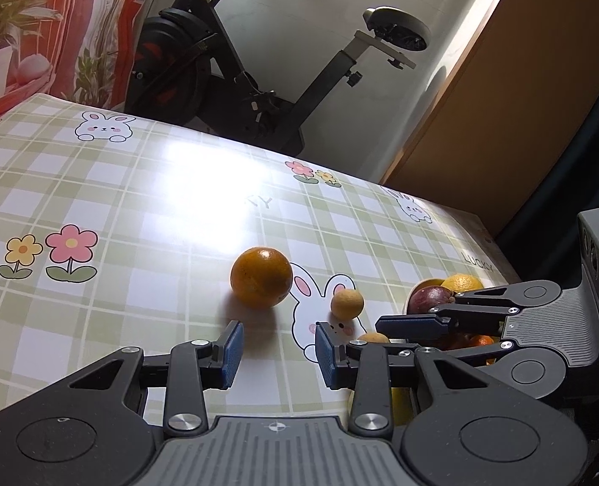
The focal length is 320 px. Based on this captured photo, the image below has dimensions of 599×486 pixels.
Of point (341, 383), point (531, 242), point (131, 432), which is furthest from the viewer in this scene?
point (531, 242)

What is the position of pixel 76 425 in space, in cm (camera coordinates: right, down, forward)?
(-4.6, 3.8, 4.6)

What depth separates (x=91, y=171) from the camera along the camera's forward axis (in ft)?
0.80

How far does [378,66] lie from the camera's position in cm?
110.2

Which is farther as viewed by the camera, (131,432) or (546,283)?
(546,283)

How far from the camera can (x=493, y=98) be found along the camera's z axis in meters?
0.52

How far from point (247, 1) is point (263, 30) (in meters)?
0.15

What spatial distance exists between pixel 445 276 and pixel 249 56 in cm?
117.1

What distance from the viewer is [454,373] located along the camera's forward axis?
0.08 m

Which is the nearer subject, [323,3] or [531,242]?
[531,242]

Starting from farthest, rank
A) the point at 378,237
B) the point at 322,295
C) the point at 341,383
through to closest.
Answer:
1. the point at 378,237
2. the point at 322,295
3. the point at 341,383

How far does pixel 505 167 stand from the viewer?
0.59m

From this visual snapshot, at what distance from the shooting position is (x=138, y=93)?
97.9 centimetres

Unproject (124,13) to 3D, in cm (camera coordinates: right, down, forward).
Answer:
(-49.4, -68.7, 64.0)

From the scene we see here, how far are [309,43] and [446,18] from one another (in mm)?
569

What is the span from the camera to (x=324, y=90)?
35.34 inches

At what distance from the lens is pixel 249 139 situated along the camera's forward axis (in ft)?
3.38

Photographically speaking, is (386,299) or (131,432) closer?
(131,432)

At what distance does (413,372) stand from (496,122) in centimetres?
66.6

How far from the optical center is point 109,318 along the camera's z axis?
16.7 centimetres

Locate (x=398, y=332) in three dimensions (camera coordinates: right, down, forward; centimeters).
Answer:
(7.4, 6.6, 22.2)

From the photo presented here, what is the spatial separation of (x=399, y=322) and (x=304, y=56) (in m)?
1.20

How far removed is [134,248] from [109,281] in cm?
3.6
